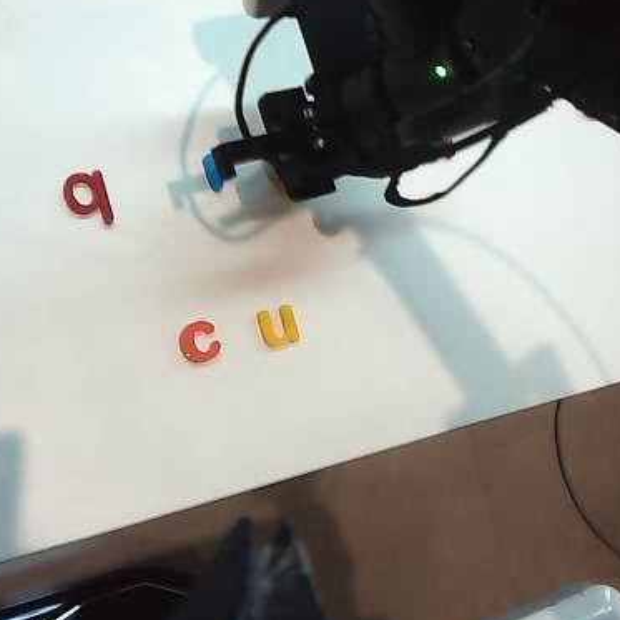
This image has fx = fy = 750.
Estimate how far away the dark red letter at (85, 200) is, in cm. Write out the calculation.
Actual span ≈ 2.2 cm
Opposite edges: (68, 206), (106, 195)
Span in the image = √((106 - 68)² + (206 - 195)²) = 40 px
Distance from the camera = focal length · actual span / span in the image = 750 · 2.2 / 40 = 41.3 cm
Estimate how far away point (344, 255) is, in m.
0.492
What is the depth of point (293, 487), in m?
1.201
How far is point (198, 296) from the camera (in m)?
0.444
